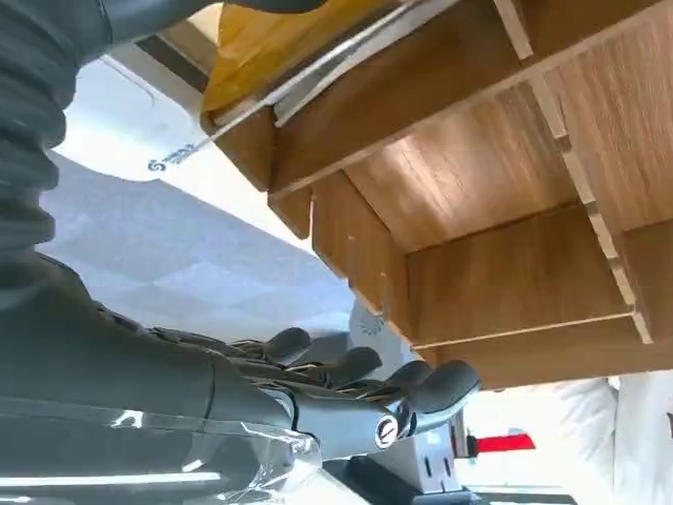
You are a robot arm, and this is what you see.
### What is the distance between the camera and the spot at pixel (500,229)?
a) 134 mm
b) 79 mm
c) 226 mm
c

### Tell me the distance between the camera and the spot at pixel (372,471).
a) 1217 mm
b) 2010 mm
a

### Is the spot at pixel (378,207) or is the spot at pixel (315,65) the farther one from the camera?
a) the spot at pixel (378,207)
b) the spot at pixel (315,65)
a

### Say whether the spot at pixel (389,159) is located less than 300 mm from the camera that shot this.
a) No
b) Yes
b

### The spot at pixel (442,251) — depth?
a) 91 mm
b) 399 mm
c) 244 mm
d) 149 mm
c

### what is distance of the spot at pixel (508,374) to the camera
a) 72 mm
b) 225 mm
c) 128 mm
b

